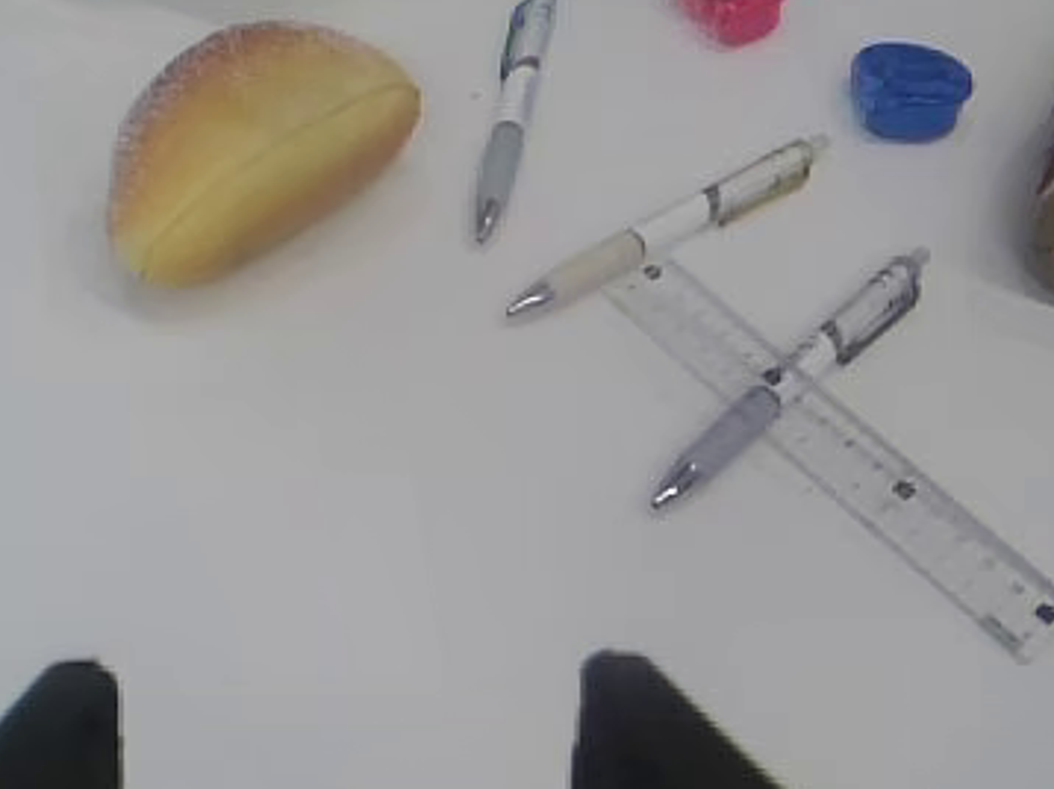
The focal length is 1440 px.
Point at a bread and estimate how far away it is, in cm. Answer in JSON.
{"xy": [269, 122], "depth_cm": 44.2}
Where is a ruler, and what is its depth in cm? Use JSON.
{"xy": [987, 578], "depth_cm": 41.2}
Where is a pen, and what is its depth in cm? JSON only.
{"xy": [878, 310], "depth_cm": 46.8}
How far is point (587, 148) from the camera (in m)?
0.52
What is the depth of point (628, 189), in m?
0.51
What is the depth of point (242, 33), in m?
0.47
